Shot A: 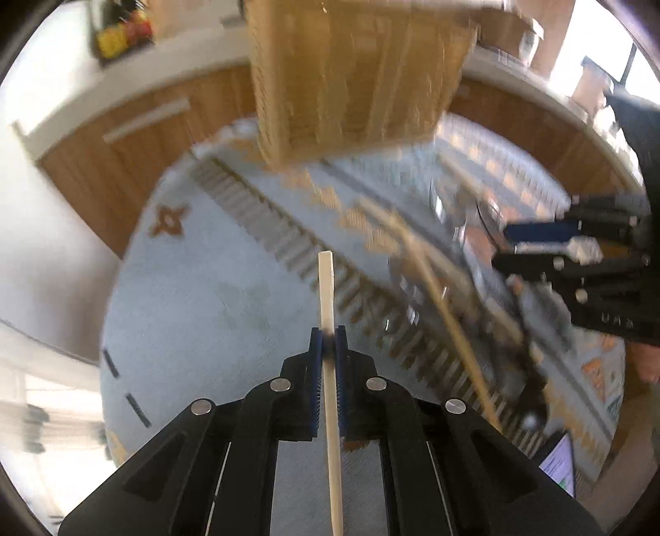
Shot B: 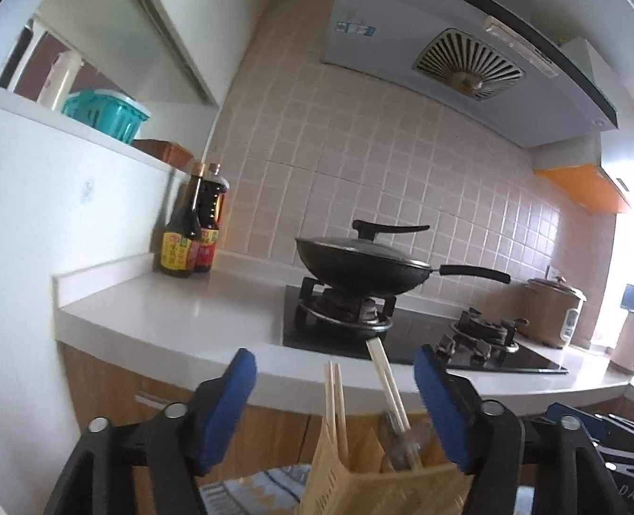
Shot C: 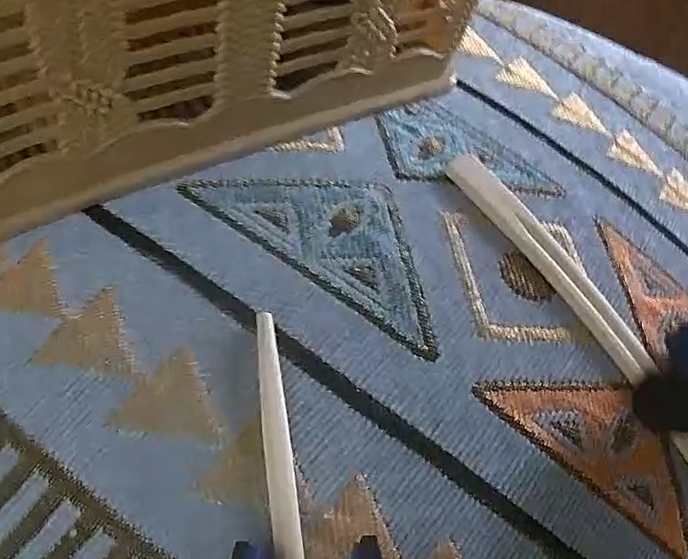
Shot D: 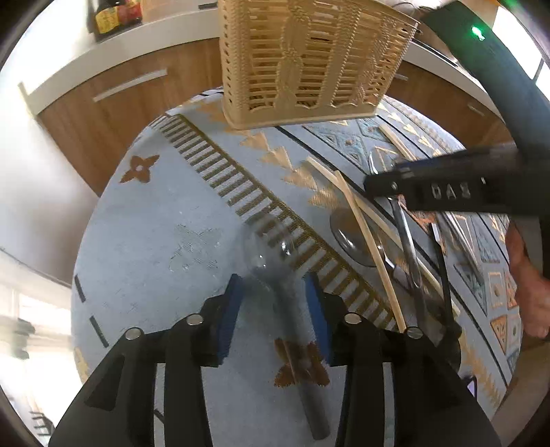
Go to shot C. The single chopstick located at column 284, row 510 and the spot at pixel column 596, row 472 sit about 0.085 m from each other.
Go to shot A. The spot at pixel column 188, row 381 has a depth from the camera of 0.125 m.
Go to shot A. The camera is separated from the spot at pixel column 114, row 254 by 0.410 m.
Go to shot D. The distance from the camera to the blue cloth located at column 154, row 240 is 0.134 m.
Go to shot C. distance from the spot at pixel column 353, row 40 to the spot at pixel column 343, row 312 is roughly 0.082 m
